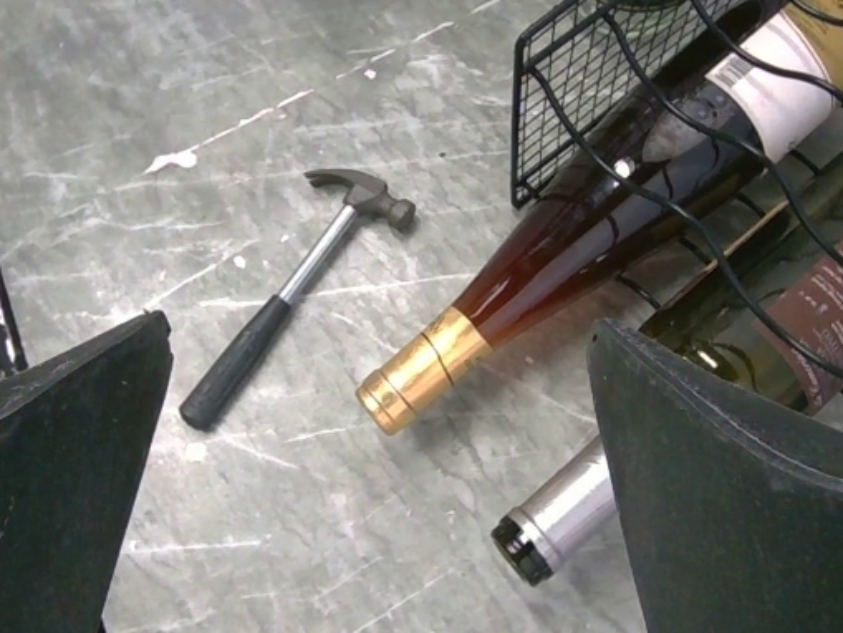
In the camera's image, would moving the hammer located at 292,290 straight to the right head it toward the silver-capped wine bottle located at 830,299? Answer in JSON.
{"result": "yes"}
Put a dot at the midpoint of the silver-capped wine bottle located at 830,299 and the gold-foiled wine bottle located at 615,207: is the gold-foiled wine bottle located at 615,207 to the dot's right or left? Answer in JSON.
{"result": "left"}
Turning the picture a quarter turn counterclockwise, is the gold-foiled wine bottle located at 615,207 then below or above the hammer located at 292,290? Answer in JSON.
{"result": "above"}
